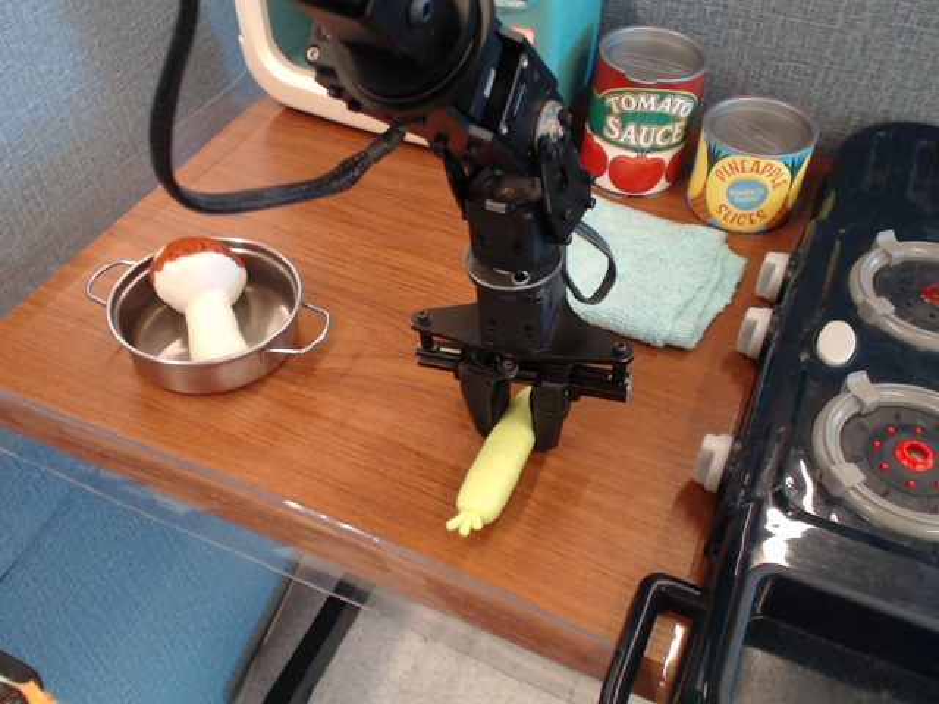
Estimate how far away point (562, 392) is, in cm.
39.5
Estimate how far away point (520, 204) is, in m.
0.334
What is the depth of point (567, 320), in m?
0.401
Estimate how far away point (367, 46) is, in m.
0.238
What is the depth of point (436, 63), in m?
0.238
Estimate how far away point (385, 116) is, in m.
0.295
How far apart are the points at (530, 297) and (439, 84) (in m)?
0.136
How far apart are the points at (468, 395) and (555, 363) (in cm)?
4.6
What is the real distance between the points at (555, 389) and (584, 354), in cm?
2.2
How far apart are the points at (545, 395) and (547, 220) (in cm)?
9.5
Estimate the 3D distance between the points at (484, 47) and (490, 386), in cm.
19.9
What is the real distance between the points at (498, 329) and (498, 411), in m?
0.066
